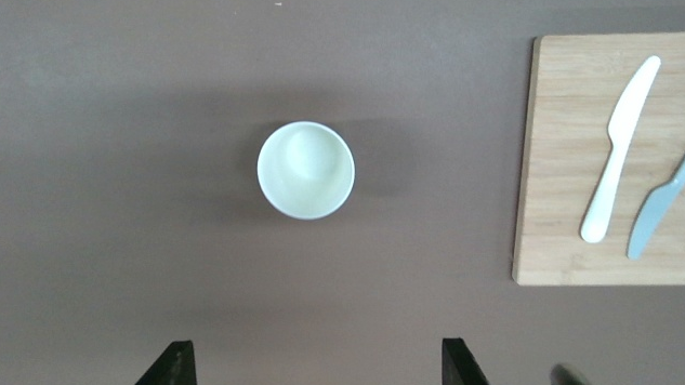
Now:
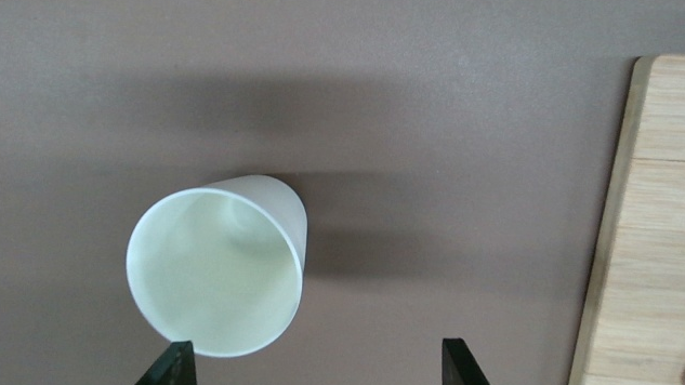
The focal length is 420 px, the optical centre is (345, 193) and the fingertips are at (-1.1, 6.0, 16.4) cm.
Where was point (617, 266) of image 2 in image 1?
[533, 164]
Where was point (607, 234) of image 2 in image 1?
[527, 145]
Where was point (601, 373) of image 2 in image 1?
[531, 233]
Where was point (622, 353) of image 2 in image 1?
[542, 218]
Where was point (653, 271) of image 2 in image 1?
[555, 165]
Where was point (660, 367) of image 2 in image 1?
[565, 225]
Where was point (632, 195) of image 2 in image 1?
[538, 119]
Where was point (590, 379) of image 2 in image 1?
[525, 237]
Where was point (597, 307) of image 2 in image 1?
[525, 192]
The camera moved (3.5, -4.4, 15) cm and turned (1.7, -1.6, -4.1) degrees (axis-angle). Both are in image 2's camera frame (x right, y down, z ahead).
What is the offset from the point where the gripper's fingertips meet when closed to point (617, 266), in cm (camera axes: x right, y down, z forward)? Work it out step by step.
Match in image 1: (533, 164)
Lens distortion: small
Corrected for the turn = (533, 164) rotated by (-1.7, 1.6, 4.1) degrees = (548, 190)
Parallax in y = 190 − 266 = -76 px
Pixels from centre = 190 − 193 = -3 px
Depth = (focal length × move down − pixels from centre × move ahead) / parallax = (420 × (-4.4) − (-3) × 15) / (-76) = (-1848 − (-45)) / (-76) = -1803 / (-76) = 23.7 cm
Right of the camera ≈ 15.5 cm
Down from the camera ≈ 4.2 cm
From the fingertips = (right, down, depth) − fingertips = (15.5, 4.2, 23.7) − (-1.1, 6.0, 16.4) = (16.6, -1.8, 7.3) cm
Between the fingers? no
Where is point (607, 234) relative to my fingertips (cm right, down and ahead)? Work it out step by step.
Match in image 1: (527, 145)
Lens distortion: small
Corrected for the turn = (527, 145) rotated by (-1.7, 1.6, 4.1) degrees = (543, 171)
Parallax in x = 543 − 607 = -64 px
Pixels from centre = 543 − 345 = 198 px
Depth = (focal length × move right − pixels from centre × move ahead) / parallax = (420 × 3.5 − 198 × 15) / (-64) = (1470 − 2970) / (-64) = -1500 / (-64) = 23.4 cm
Right of the camera ≈ 14.8 cm
Down from the camera ≈ 2.3 cm
From the fingertips = (right, down, depth) − fingertips = (14.8, 2.3, 23.4) − (-1.1, 6.0, 16.4) = (15.9, -3.7, 7.0) cm
Between the fingers? no
